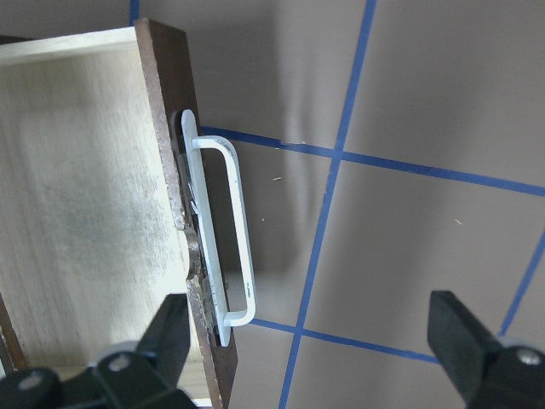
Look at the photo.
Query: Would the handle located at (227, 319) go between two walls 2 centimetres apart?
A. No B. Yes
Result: A
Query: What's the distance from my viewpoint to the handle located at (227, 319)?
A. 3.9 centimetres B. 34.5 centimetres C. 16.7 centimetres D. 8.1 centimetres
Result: B
